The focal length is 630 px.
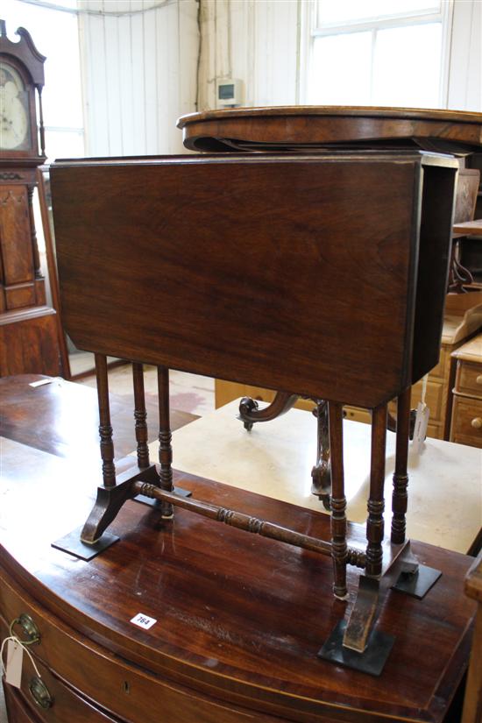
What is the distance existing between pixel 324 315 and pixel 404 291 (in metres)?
0.12

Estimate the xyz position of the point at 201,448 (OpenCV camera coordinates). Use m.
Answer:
(-0.11, 0.23, 1.70)

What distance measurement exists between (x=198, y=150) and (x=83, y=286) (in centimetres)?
31

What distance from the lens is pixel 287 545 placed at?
1184 millimetres

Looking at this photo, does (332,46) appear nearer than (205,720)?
No

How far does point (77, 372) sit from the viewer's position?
4215mm

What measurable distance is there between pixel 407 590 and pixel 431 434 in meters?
1.68

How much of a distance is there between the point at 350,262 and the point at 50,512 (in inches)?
34.8

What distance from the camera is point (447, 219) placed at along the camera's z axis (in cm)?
96

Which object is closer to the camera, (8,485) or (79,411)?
(8,485)

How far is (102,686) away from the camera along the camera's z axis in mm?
1008

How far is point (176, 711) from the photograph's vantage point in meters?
0.92

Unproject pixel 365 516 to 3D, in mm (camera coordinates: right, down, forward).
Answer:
(269, 336, 1372)

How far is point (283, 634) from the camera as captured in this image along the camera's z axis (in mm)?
938

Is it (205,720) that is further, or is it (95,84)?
(95,84)

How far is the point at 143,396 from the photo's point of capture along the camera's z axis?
131 cm

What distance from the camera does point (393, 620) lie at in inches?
38.2

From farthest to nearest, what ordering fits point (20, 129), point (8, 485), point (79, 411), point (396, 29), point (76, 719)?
point (396, 29)
point (20, 129)
point (79, 411)
point (8, 485)
point (76, 719)

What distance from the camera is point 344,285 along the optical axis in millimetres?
819

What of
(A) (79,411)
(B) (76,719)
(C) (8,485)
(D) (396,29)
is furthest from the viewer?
(D) (396,29)

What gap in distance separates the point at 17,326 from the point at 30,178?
0.77 m

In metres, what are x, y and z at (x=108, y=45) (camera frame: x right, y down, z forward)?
(-0.88, -2.09, 4.17)

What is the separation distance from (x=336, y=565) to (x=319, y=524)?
25cm
